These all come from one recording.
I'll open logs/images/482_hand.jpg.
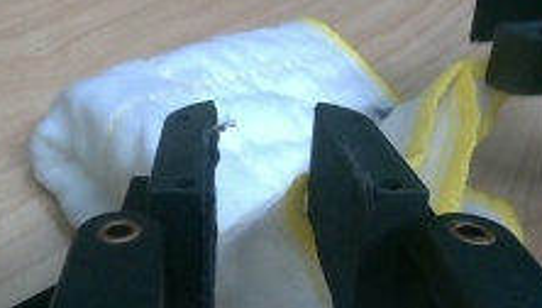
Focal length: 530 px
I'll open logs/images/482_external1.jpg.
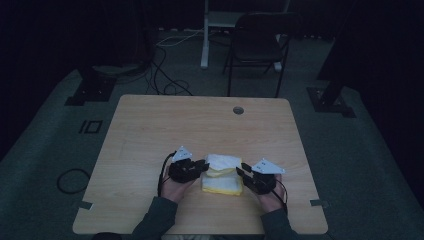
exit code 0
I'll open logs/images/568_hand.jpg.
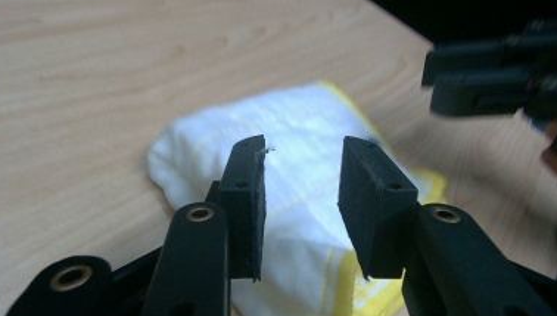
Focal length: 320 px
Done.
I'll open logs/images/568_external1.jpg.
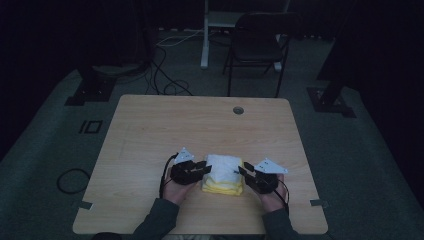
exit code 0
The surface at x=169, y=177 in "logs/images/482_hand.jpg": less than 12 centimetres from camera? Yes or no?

yes

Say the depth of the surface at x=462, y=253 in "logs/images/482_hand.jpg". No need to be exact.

7 centimetres

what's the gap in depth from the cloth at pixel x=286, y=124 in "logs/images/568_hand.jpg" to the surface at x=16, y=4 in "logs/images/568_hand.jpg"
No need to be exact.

3 centimetres

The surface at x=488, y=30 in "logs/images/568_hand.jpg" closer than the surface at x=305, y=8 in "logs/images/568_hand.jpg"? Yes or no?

no

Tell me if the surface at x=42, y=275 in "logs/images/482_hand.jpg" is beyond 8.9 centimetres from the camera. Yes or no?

yes

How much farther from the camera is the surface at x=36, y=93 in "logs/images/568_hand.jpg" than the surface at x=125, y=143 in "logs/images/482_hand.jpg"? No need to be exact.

3 centimetres

